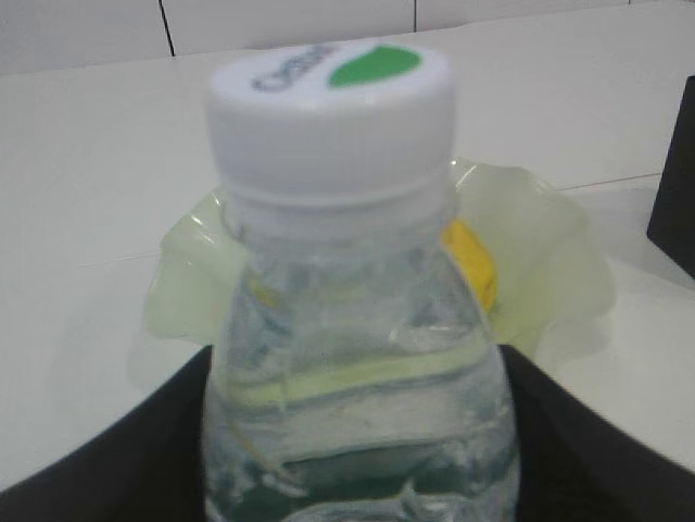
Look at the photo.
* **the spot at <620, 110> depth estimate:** 0.529 m.
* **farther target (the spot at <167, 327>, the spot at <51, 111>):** The spot at <51, 111>.
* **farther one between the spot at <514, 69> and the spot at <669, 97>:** The spot at <514, 69>.
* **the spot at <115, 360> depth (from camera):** 0.286 m.
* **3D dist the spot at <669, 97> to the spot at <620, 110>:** 0.067 m.
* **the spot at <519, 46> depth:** 0.756 m.
